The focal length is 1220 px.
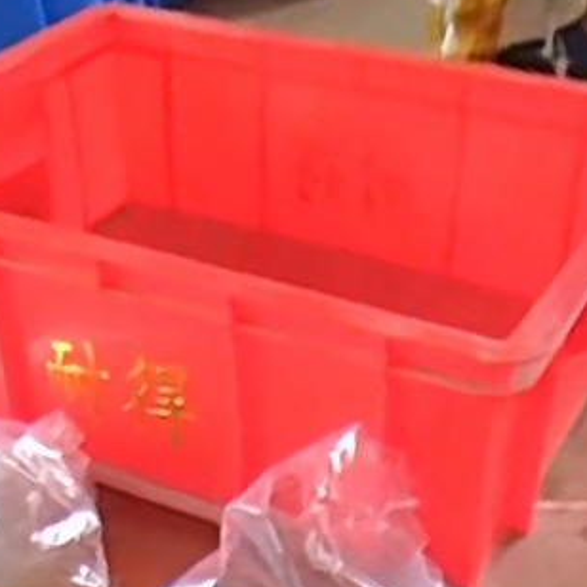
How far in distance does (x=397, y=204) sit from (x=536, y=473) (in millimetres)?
265

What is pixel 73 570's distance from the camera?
529mm

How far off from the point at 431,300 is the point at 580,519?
0.241m

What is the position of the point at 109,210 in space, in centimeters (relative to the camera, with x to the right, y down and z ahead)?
(-12.9, -5.8, 85.9)

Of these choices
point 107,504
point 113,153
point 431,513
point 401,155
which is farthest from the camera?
point 113,153

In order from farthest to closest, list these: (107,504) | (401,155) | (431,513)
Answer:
(401,155), (107,504), (431,513)

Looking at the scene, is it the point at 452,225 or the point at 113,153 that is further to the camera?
the point at 113,153

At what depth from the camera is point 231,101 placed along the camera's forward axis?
2.634 ft

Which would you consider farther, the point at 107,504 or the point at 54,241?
the point at 107,504

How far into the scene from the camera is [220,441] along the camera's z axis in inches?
22.29

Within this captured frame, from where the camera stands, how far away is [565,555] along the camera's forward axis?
57.0cm

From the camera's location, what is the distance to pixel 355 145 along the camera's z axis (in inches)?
30.38

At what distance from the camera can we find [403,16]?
61.37 inches

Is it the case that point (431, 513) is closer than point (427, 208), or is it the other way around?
point (431, 513)

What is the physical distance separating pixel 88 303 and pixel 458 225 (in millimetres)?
290

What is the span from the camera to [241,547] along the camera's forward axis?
1.545 ft

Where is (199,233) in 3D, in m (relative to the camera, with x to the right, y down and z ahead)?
(-0.065, -0.041, 0.840)

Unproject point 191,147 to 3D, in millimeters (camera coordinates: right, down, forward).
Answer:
(-68, -97, 824)

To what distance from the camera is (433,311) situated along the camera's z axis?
807mm

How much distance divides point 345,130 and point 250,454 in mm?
278

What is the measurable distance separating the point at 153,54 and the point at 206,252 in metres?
0.135

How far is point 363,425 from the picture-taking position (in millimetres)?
521

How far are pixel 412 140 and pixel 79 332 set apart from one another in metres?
0.272
